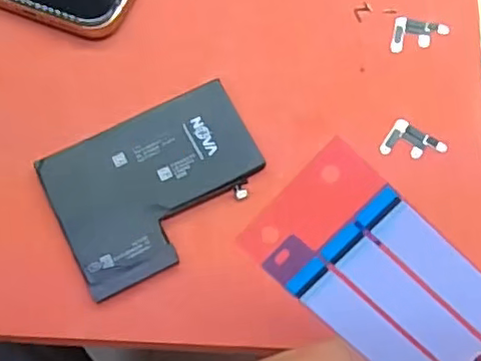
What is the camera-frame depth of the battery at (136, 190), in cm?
25.8
